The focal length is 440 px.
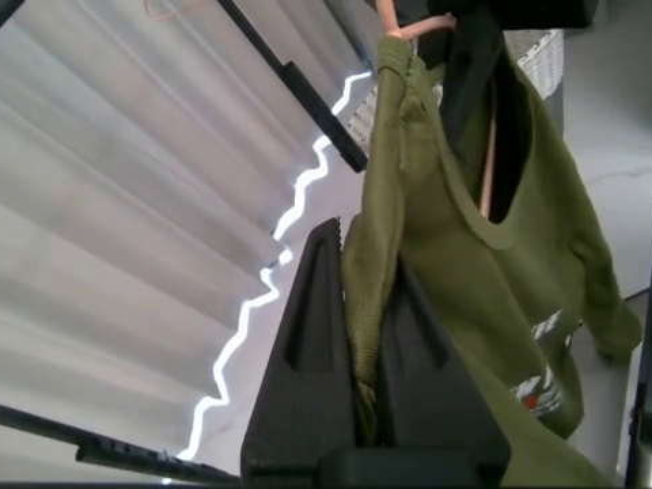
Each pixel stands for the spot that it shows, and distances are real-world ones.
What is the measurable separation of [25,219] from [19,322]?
0.268 m

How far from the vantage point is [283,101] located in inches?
70.75

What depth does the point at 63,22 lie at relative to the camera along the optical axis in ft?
3.782

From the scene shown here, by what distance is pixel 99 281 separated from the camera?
1260mm

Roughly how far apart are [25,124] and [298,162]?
102.7 cm

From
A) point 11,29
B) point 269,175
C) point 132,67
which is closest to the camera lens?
point 11,29

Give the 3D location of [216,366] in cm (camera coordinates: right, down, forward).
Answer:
(-40.0, 44.5, 160.3)

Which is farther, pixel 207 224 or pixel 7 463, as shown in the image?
pixel 207 224

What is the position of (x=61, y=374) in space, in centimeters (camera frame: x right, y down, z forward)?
(-73.5, 36.1, 119.5)

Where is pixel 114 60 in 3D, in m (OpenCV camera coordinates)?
(-0.612, -0.535, 1.255)

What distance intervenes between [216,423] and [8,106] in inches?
44.35

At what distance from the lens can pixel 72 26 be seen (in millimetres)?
1167

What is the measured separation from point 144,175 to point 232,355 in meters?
0.714

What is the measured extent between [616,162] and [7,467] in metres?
1.781

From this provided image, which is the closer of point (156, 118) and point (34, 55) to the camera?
point (34, 55)

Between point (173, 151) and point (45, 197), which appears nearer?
point (45, 197)

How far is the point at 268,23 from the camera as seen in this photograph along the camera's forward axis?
5.687 feet

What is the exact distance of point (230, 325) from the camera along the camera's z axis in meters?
1.643

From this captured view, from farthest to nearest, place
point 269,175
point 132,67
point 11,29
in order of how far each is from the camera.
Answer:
1. point 269,175
2. point 132,67
3. point 11,29

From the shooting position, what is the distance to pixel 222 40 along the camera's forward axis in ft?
5.075

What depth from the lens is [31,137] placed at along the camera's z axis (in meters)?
1.098

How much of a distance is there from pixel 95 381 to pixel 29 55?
35.66 inches

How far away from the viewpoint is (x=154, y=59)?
134.5cm
